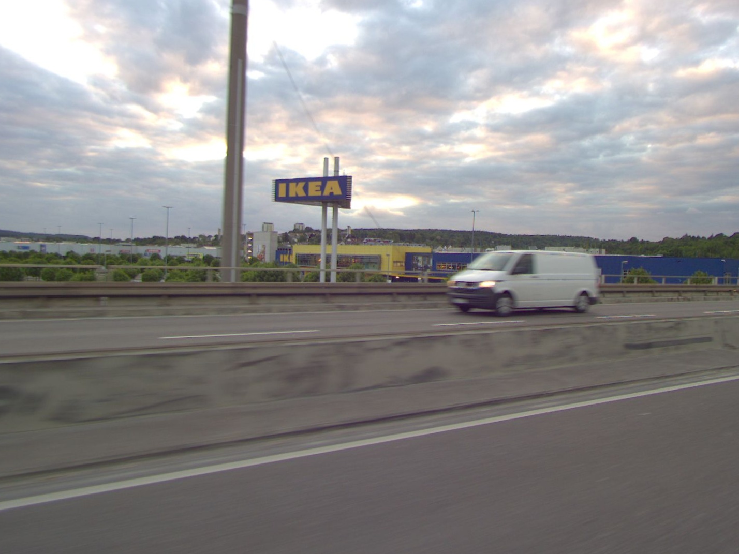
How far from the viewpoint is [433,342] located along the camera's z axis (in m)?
6.23

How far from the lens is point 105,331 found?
972 cm

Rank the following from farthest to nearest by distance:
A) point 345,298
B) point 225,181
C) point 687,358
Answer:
point 225,181 > point 345,298 > point 687,358

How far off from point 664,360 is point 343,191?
6301 cm

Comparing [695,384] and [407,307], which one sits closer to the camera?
[695,384]

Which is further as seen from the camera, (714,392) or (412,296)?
(412,296)

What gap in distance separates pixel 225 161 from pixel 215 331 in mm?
11134

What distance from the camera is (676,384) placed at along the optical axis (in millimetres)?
6900

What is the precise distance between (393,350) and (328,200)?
67150 mm

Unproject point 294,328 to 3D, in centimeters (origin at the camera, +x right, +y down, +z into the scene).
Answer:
(-156, 102, 1053)

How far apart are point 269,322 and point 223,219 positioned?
908 centimetres

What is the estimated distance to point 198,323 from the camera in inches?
442

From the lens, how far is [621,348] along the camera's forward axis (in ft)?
26.5

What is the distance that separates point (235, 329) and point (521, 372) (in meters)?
5.87

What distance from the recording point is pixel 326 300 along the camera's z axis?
15838 millimetres

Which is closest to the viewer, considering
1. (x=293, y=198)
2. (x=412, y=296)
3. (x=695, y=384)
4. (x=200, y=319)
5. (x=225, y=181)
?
(x=695, y=384)

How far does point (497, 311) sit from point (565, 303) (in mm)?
2094

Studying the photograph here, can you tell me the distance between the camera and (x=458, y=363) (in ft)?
21.0

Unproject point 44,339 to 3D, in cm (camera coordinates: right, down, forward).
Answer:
(-536, 98, 848)

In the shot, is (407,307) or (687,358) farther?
(407,307)

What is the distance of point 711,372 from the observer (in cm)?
783

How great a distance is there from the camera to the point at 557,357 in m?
7.28

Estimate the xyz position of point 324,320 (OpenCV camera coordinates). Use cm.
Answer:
(-110, 101, 1234)
